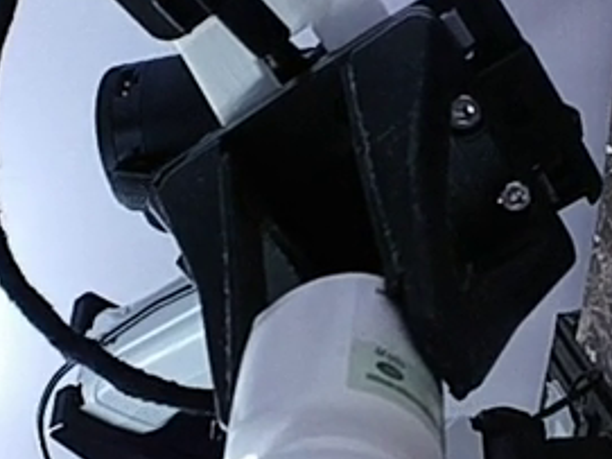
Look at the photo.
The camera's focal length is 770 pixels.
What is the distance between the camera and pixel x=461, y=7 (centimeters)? Approximately 16.9 cm
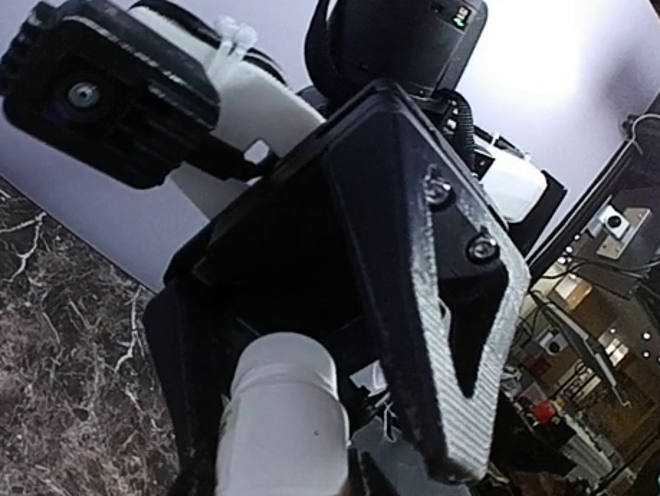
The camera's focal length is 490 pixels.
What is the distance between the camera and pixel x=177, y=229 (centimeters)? Approximately 72.1 cm
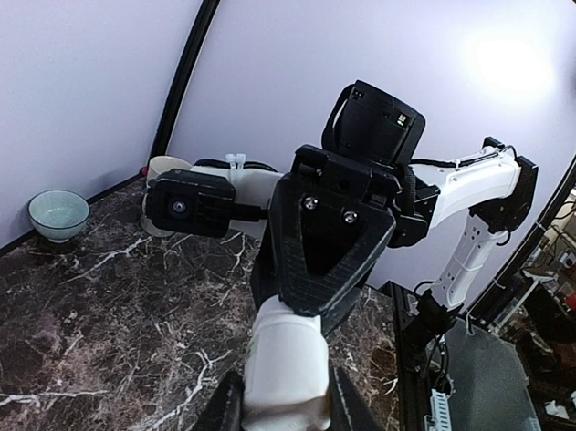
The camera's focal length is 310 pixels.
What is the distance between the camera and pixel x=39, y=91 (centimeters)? Approximately 34.1 cm
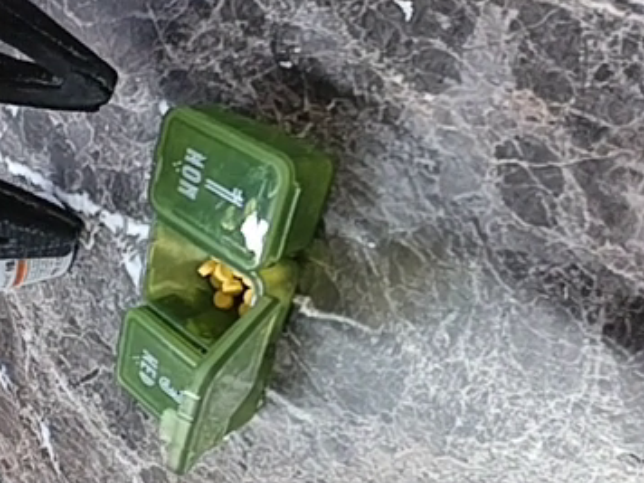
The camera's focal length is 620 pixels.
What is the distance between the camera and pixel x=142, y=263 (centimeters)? Approximately 19.7 cm
